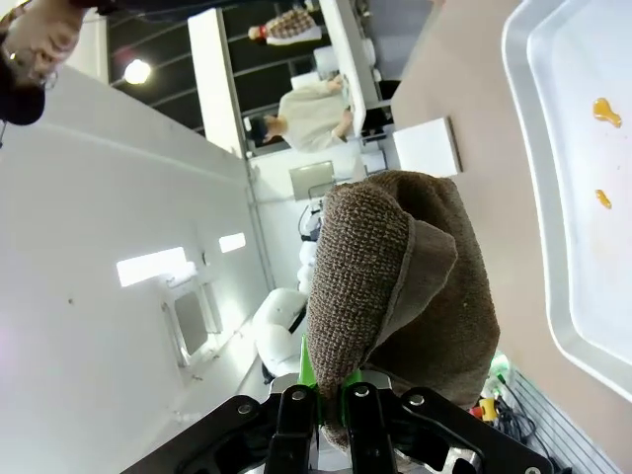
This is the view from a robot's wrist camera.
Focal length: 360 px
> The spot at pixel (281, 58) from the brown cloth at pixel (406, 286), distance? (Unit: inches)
245.3 inches.
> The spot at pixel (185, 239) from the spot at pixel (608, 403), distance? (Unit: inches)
141.5 inches.
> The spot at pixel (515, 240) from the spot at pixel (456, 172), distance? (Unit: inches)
7.9 inches.
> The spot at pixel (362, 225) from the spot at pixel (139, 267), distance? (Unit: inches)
112.0 inches.
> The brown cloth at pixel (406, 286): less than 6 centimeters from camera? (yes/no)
No.
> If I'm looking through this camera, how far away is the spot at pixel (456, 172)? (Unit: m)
0.613 meters.
